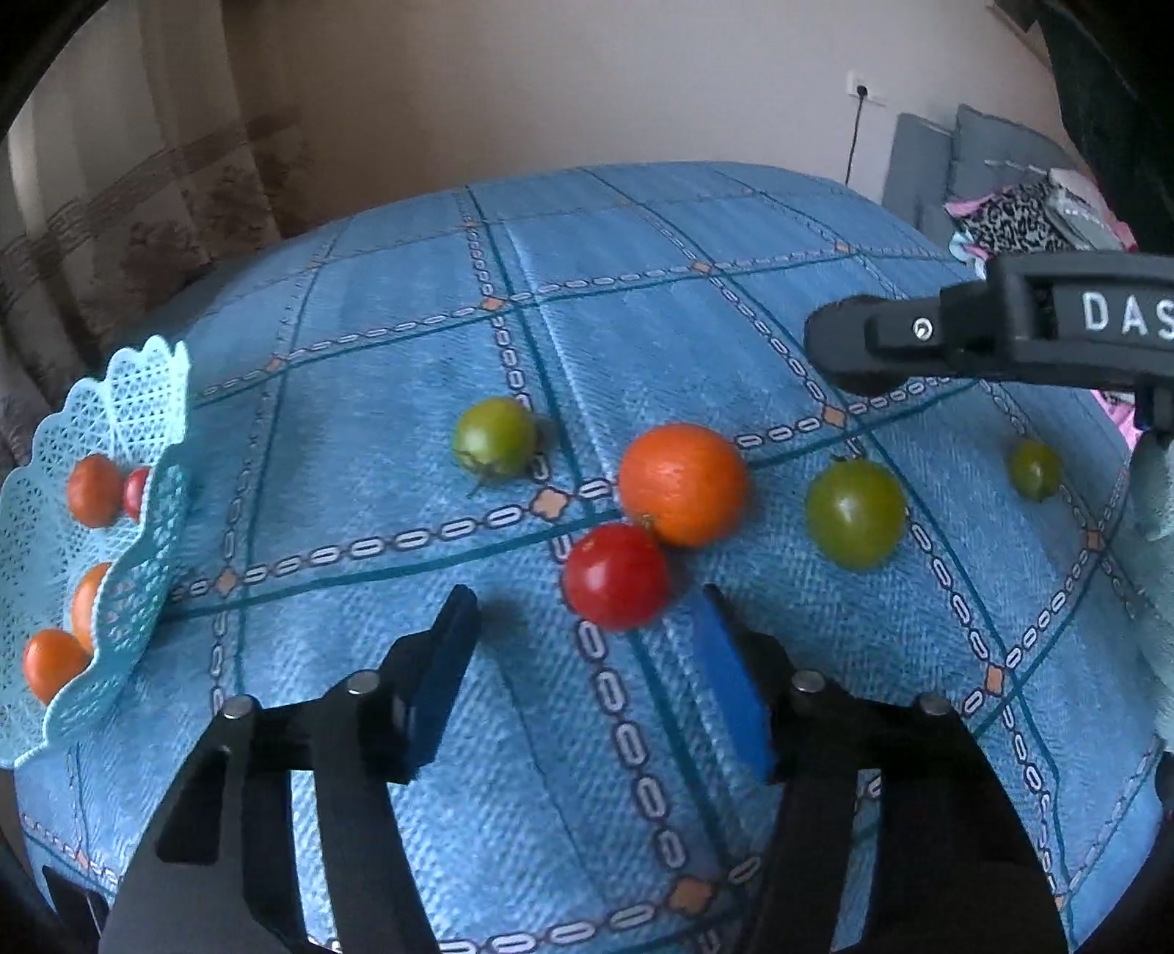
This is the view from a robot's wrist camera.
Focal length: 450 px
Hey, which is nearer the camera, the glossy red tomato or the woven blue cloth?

the glossy red tomato

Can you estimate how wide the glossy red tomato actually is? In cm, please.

2.9 centimeters

